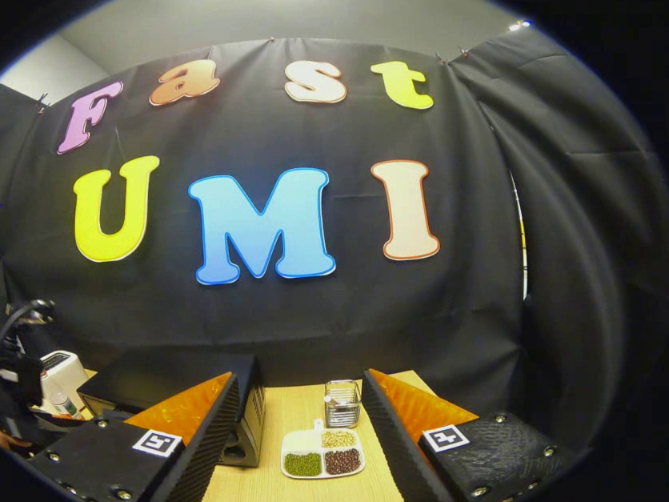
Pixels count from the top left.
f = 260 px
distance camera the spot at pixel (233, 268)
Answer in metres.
Roughly 0.556 metres.
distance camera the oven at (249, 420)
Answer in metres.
Roughly 0.299 metres.
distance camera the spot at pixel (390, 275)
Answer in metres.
Roughly 0.630 metres.
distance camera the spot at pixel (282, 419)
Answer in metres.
Roughly 0.455 metres.
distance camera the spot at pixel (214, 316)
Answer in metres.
Roughly 0.549 metres.
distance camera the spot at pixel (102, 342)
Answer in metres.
Roughly 0.464 metres.
